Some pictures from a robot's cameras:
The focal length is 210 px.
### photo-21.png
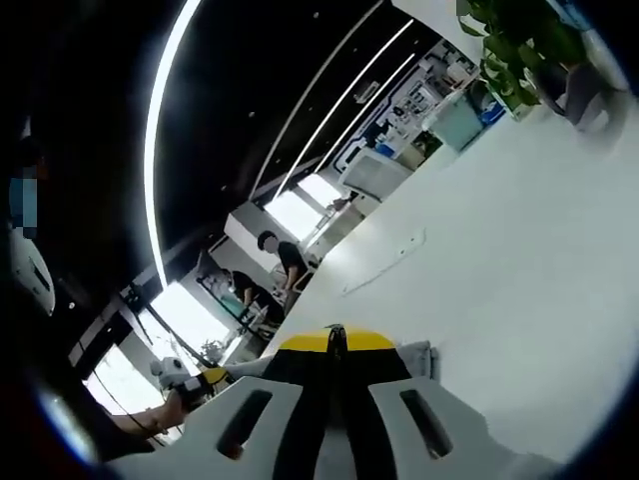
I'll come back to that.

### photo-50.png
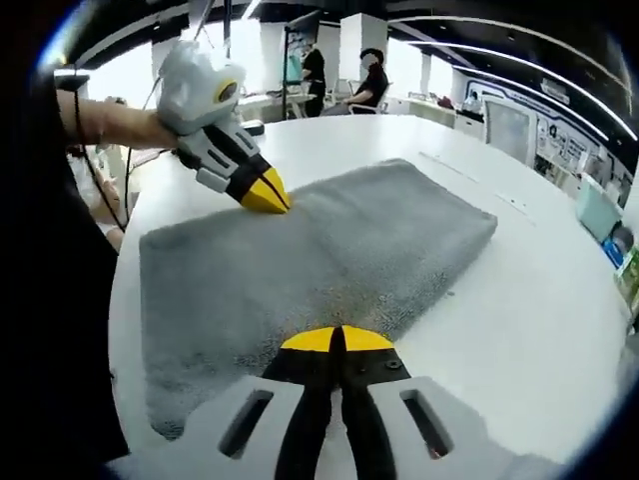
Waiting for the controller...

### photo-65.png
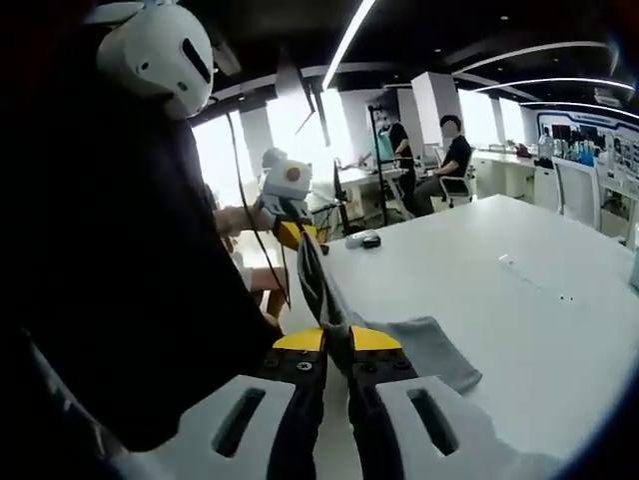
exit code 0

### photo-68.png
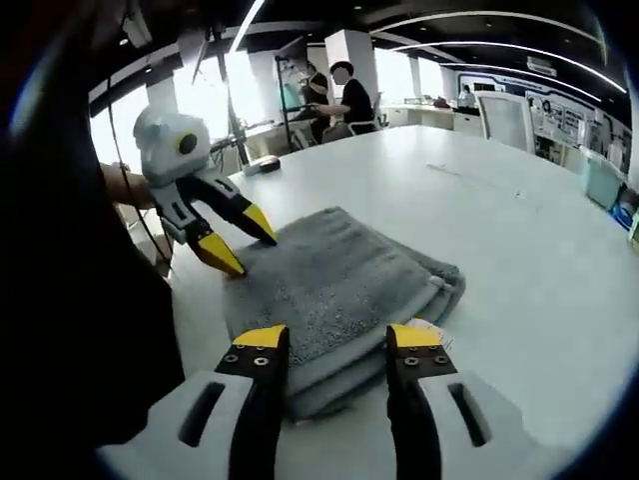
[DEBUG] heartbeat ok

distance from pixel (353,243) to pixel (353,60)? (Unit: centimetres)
455.6cm
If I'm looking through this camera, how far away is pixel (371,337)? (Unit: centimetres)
11.5cm
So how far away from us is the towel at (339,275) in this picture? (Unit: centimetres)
16.6cm
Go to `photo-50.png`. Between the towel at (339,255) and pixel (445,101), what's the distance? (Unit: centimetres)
403.1cm
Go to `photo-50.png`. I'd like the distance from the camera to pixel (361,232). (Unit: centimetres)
18.5cm
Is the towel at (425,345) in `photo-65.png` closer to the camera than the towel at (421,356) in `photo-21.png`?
no
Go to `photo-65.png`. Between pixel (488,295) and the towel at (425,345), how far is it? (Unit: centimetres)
20.7cm
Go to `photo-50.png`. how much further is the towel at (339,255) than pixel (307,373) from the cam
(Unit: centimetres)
9.9cm
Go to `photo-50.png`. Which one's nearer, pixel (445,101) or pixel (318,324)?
pixel (318,324)
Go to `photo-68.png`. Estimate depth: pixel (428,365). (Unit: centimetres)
6.5cm
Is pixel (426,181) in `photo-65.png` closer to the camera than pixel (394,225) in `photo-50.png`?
no
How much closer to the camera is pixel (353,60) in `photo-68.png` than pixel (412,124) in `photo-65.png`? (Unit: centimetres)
93.4cm
